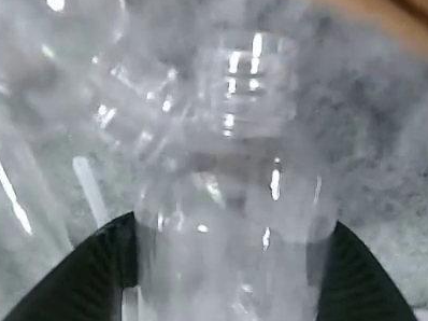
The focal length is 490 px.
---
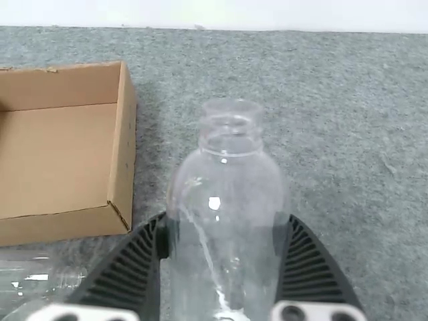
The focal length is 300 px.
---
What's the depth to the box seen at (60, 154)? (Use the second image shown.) Approximately 28.1 centimetres.
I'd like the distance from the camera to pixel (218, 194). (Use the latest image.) Approximately 11.2 centimetres.
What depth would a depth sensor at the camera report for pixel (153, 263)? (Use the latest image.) Approximately 10.2 centimetres.
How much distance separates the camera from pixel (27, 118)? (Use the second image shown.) Approximately 30.7 centimetres.
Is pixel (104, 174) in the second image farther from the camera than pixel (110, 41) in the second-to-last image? Yep.
